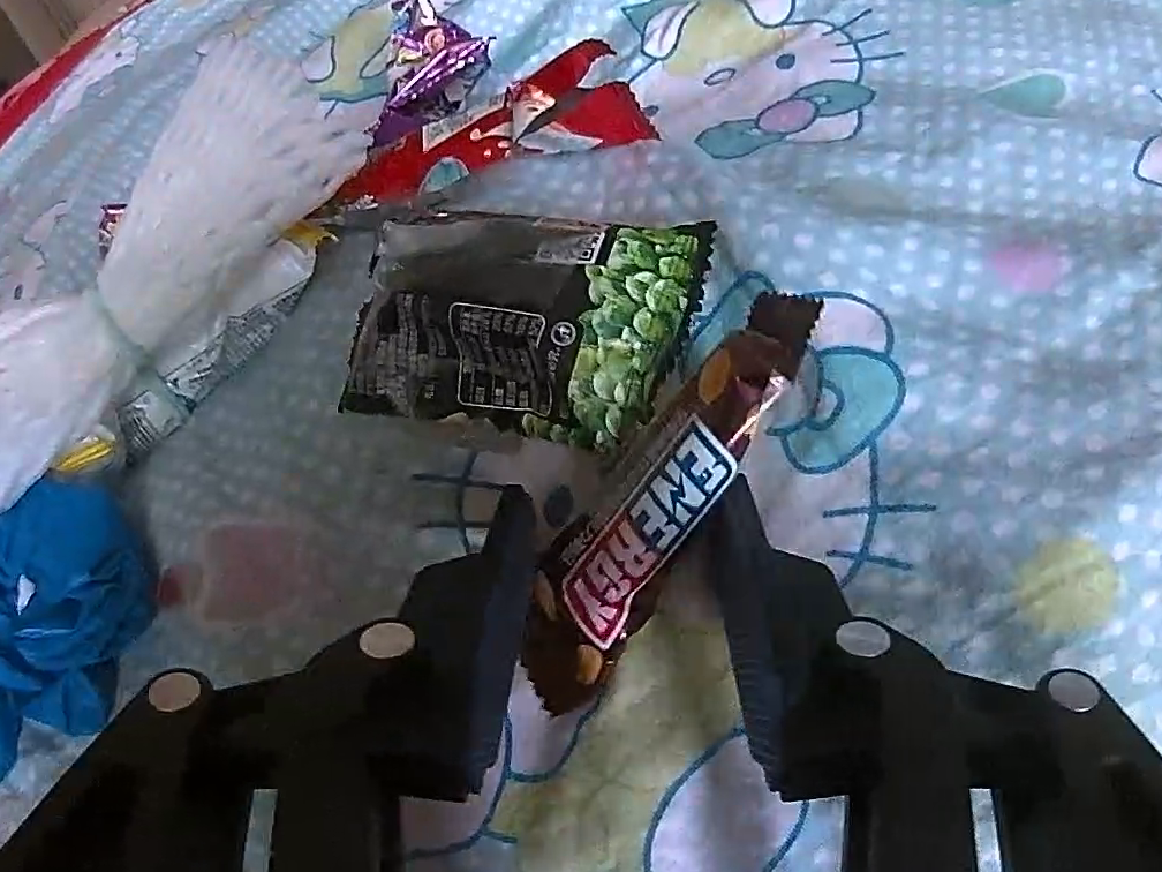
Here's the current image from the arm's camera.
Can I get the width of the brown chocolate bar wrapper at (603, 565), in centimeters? 1.6 cm
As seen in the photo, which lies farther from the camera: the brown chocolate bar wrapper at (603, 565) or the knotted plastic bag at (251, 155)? the knotted plastic bag
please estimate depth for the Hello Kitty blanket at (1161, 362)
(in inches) 4.1 in
